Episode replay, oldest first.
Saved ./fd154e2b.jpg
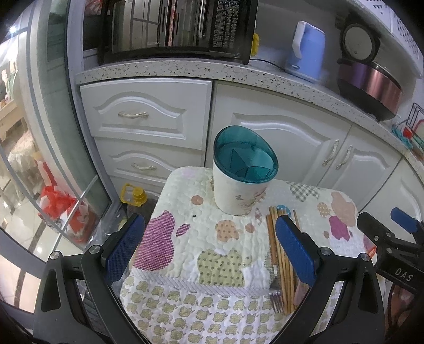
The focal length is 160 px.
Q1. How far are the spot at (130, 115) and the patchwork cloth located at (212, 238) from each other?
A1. 0.401 m

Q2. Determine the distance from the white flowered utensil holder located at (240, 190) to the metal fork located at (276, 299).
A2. 0.208 m

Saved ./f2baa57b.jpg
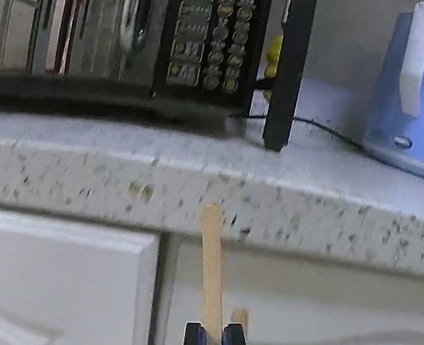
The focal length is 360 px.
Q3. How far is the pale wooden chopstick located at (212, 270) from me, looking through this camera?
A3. 0.116 m

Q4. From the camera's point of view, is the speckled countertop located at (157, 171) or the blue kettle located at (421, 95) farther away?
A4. the blue kettle

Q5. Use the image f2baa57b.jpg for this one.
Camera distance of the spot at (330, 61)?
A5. 0.638 m

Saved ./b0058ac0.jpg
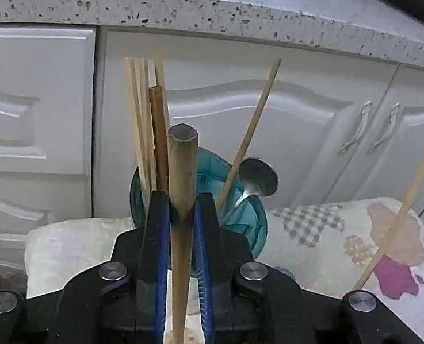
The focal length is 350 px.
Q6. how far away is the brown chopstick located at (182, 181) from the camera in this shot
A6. 0.114 m

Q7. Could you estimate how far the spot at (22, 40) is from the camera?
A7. 0.299 m

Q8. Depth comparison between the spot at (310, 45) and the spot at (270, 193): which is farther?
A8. the spot at (310, 45)

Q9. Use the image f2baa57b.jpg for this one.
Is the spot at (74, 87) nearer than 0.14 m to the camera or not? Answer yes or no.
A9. no

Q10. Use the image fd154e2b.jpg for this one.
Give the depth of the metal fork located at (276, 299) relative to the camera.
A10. 0.199 m

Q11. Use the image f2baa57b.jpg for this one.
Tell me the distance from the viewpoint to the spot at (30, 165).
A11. 0.196 m

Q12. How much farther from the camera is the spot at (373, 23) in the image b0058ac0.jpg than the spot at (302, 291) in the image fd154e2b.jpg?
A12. 0.219 m

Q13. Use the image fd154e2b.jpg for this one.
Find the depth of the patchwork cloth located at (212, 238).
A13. 0.286 m

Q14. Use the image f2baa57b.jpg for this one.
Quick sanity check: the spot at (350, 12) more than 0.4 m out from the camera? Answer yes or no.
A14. yes

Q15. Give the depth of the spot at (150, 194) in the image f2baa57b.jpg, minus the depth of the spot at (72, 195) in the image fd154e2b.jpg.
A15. -0.298 m

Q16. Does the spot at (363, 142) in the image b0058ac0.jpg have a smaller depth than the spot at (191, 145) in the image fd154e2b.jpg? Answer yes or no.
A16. no

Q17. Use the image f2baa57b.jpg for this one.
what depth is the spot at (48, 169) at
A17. 0.197 m

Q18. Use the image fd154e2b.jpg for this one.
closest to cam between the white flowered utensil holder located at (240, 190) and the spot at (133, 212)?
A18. the white flowered utensil holder located at (240, 190)

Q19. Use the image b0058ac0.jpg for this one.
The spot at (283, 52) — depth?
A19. 0.408 m

